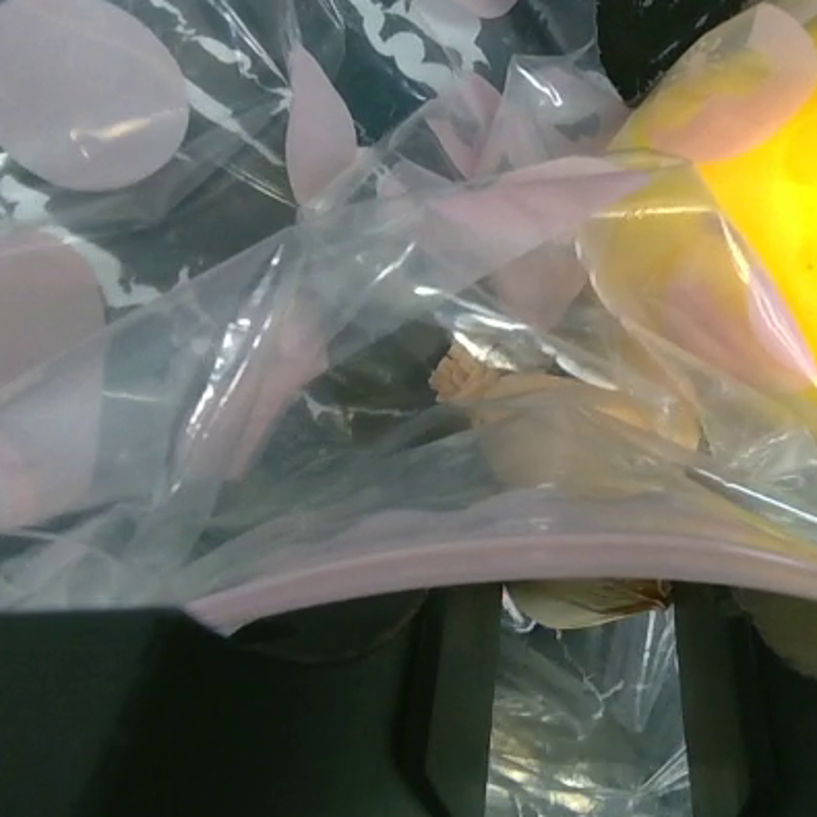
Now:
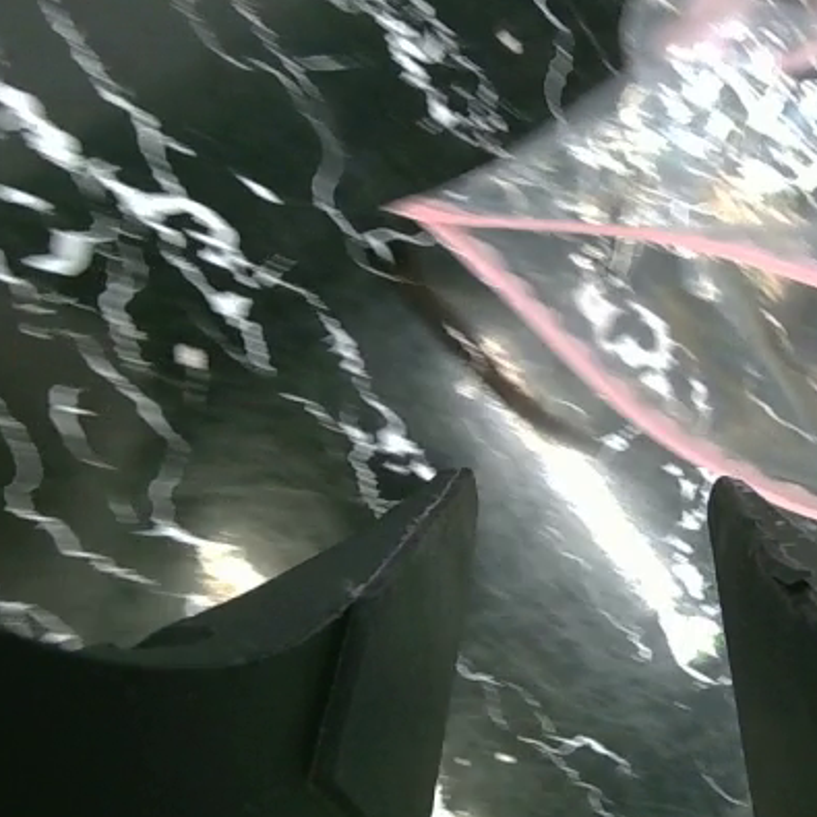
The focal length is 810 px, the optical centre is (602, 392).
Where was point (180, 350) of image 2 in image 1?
out of view
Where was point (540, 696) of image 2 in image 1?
out of view
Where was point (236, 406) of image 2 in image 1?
out of view
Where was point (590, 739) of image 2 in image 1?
out of view
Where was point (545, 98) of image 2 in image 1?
out of view
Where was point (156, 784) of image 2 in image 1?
on the gripper
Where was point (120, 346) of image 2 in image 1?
out of view
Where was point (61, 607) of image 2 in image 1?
out of view
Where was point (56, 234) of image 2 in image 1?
out of view
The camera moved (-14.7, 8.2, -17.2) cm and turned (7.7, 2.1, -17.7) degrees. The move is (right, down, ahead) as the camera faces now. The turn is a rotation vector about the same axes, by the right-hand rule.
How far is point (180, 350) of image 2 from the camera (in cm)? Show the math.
Same point in image 1: out of view, so can't triangulate
Depth ≈ 25.9 cm
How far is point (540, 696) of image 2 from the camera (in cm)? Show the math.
Same point in image 1: out of view, so can't triangulate
Depth ≈ 29.3 cm
